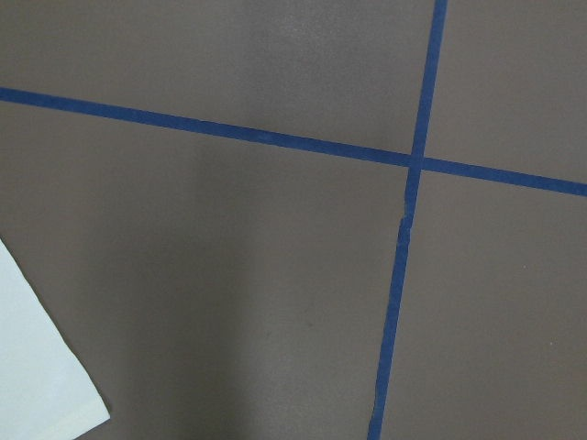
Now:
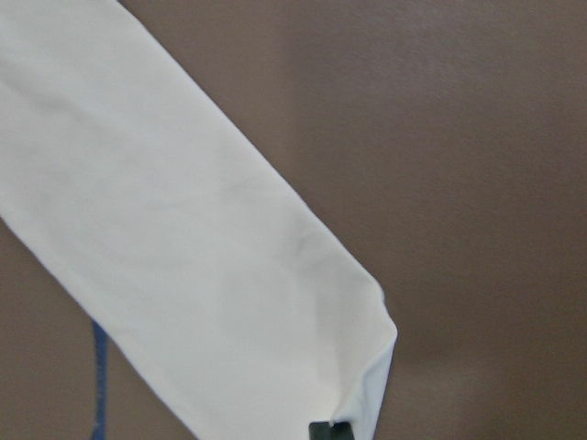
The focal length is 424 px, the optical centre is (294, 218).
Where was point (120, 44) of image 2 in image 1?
out of view
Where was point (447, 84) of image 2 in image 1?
[126, 210]
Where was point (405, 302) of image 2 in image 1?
[77, 338]
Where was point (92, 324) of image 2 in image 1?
out of view
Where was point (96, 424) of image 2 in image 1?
out of view
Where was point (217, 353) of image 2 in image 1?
out of view
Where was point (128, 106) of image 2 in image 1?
out of view
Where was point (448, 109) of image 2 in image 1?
[124, 225]
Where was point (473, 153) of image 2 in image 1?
[133, 255]
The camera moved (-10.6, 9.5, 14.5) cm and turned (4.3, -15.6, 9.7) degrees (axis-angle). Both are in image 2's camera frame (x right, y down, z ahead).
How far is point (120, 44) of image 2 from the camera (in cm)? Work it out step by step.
Match in image 1: out of view, so can't triangulate
Depth by eye ≈ 24.3 cm
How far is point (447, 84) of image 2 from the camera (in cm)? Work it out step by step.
Match in image 1: (126, 210)
Lens distortion: small
Corrected for the turn = (126, 210) rotated by (-4.3, 15.6, -9.7) degrees = (252, 259)
Parallax in x = 252 − 447 = -195 px
Pixels from centre = 252 − 294 = -42 px
Depth = (focal length × move right − pixels from centre × move ahead) ÷ parallax = (424 × (-10.6) − (-42) × 14.5) ÷ (-195) = (-4494.4 − (-609)) ÷ (-195) = -3885.4 ÷ (-195) = 19.9 cm
